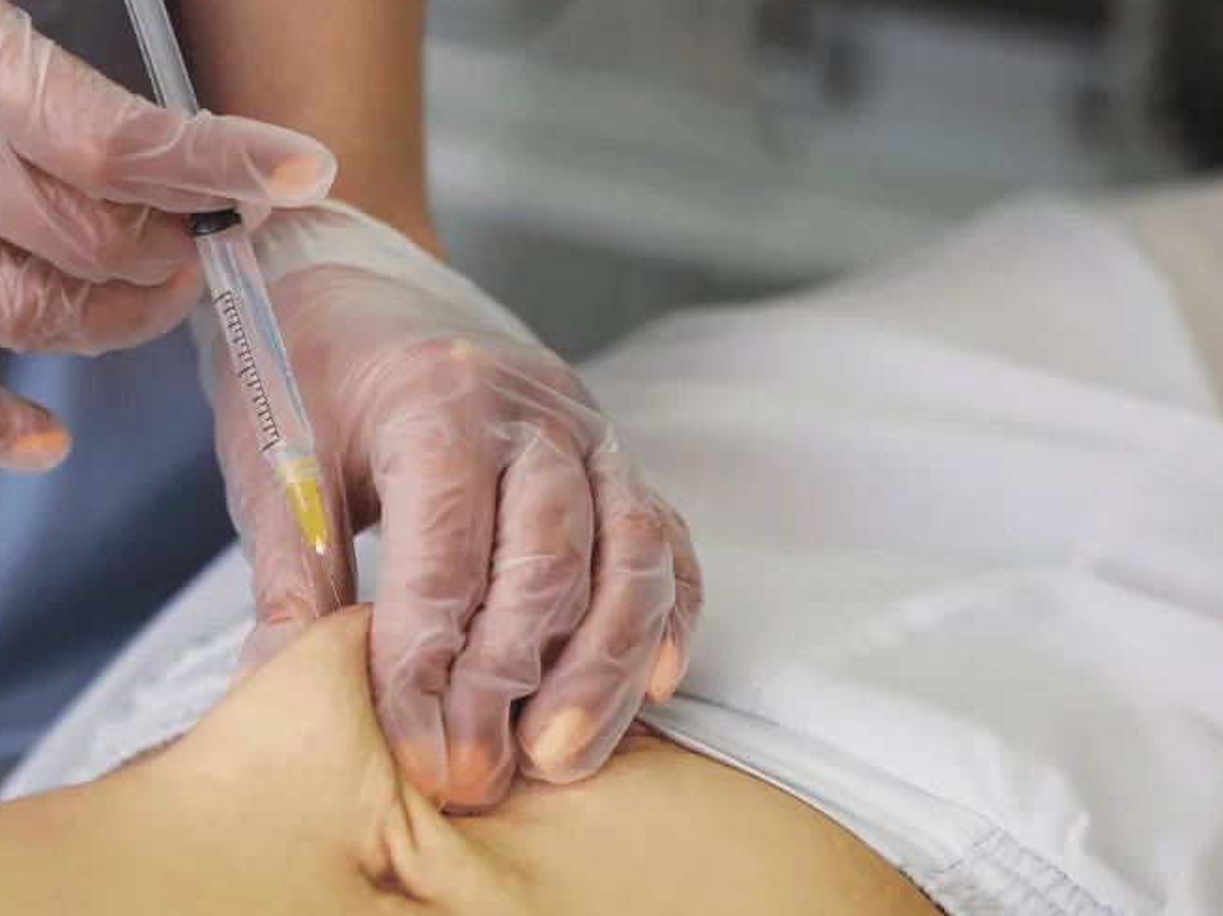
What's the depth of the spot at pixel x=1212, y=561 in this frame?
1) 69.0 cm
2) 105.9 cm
1

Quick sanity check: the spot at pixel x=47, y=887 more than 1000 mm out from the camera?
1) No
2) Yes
1

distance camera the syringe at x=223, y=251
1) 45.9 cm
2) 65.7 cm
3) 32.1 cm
2

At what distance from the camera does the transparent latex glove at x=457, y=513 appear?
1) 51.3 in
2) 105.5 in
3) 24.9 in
3

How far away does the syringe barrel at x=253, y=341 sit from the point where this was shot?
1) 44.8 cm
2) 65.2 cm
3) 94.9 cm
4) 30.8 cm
2

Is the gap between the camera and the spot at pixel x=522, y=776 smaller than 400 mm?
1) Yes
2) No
2

